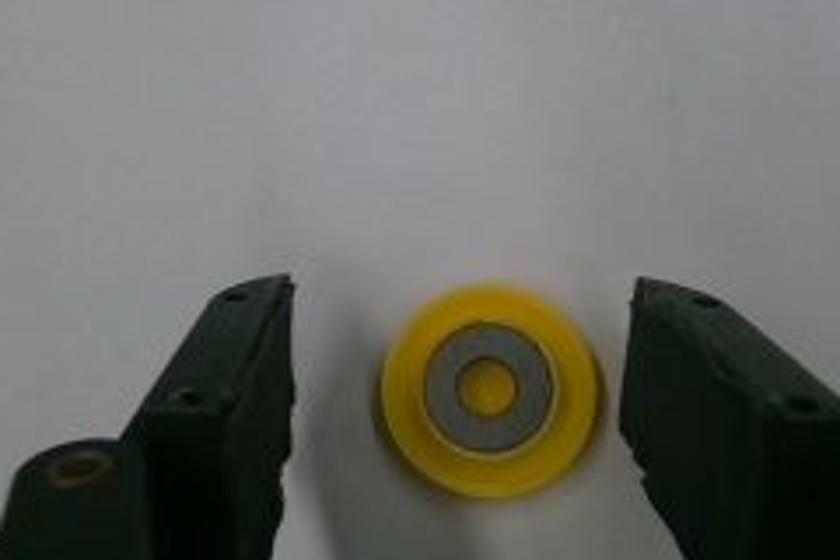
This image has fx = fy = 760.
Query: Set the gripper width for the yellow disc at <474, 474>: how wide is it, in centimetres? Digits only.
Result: 3.0
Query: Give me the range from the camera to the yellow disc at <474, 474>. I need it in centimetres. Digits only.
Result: 10.5
